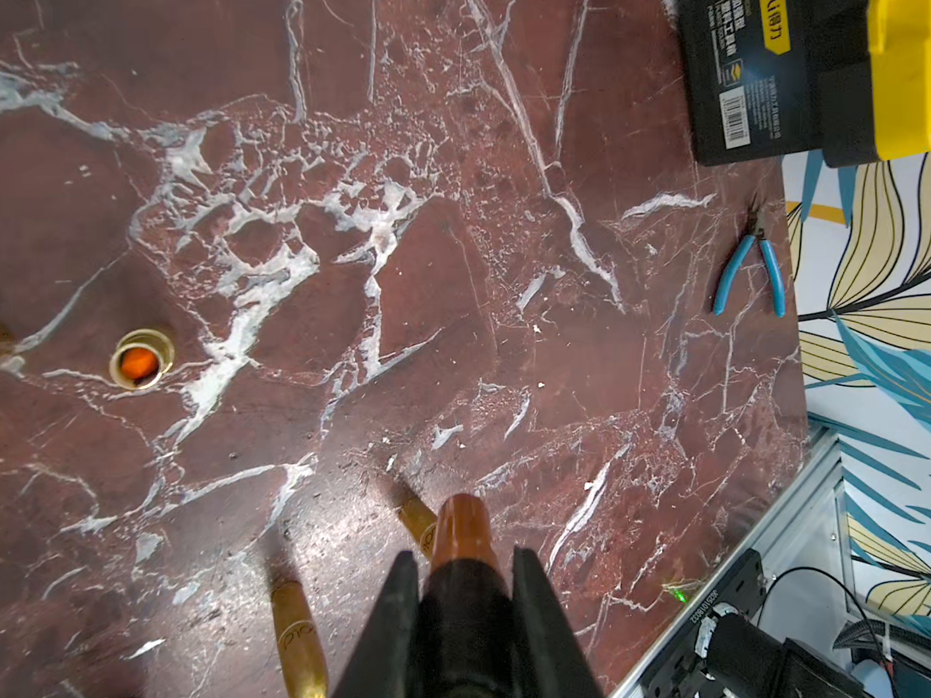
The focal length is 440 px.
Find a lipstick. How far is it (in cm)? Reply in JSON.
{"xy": [464, 528], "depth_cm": 11.5}
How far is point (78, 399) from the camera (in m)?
0.198
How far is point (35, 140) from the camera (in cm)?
18.4
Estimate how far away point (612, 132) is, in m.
0.348
